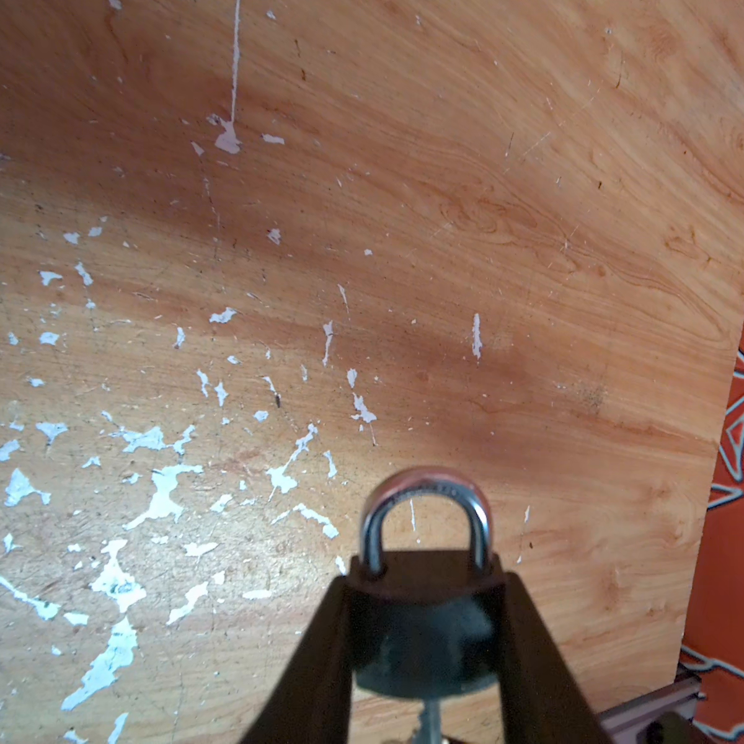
1. Edge to edge, how wide is the padlock located at (426, 597) in cm?
3.1 cm
2. How far does the steel shackle located at (418, 482) lie from the point of view of this shot in cm?
8.1 cm
3. What's the length of the vector from the steel shackle located at (418, 482) to the padlock located at (426, 597) in cm?
2.0 cm
4. What's the z-distance of the padlock located at (426, 597) from the camera in cm?
7.9 cm
